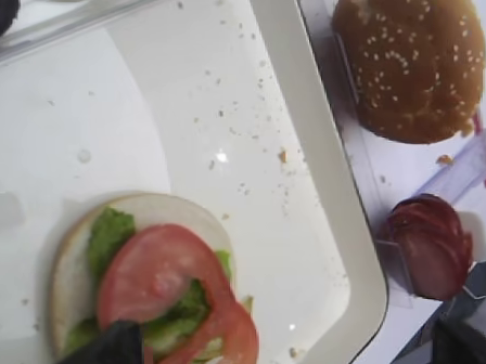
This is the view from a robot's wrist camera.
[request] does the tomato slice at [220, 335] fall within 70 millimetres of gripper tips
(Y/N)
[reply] N.
